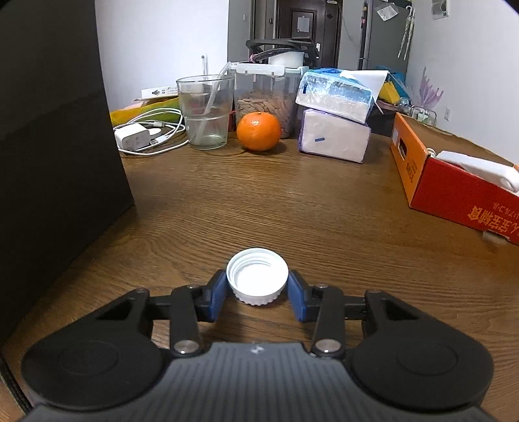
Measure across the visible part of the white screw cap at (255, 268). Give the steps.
Physical size ≈ 4.0 cm
Edges: (245, 249), (272, 301)
Size in pixels = √((272 − 245)² + (301 − 249)²) = 59 px
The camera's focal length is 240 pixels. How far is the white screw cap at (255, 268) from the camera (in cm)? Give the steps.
Distance from the camera = focal length × physical size / size in pixels = 240 × 4.0 / 59 = 16.3 cm
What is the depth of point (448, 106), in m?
1.250
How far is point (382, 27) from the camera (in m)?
1.815
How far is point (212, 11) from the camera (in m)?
1.784
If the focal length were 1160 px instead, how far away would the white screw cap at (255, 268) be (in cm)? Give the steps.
Distance from the camera = focal length × physical size / size in pixels = 1160 × 4.0 / 59 = 78.6 cm
